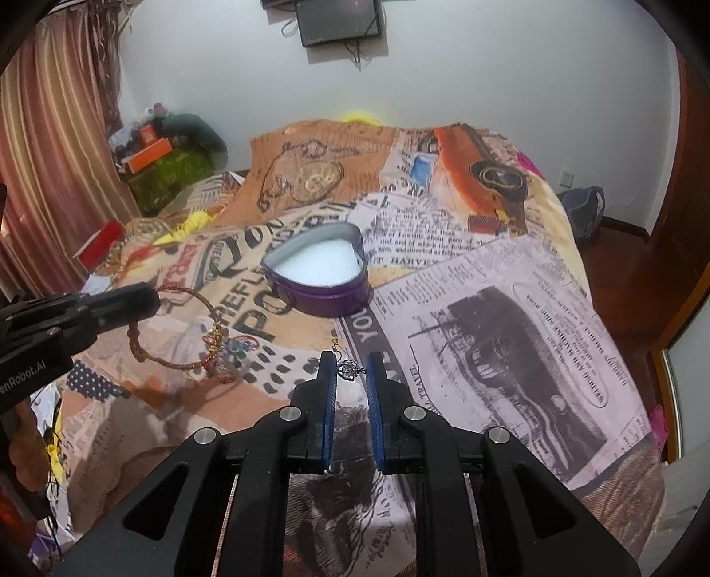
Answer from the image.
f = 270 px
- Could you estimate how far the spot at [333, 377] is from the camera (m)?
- Depth: 0.104 m.
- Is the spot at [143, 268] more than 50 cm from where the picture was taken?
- no
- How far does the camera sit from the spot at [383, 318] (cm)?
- The camera is 21.9 cm from the spot at [383, 318].
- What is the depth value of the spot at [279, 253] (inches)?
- Looks like 10.4 in.
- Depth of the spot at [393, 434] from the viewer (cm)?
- That's 7.3 cm.
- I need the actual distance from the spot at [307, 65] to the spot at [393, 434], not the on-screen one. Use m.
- About 1.590 m, straight-line.
